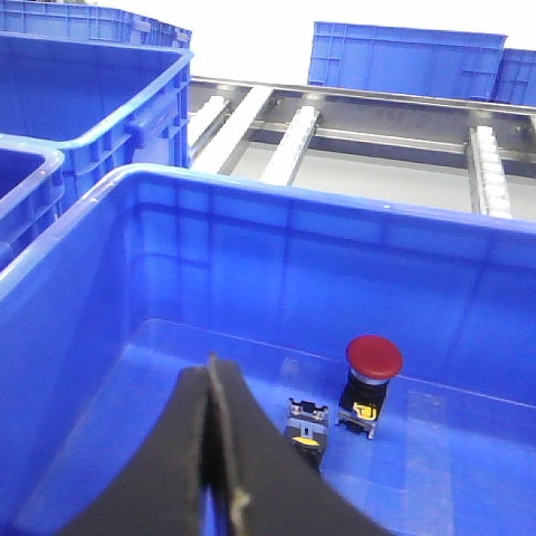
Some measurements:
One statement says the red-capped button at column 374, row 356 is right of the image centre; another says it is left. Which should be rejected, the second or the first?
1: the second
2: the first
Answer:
1
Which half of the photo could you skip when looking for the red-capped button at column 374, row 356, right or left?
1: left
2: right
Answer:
1
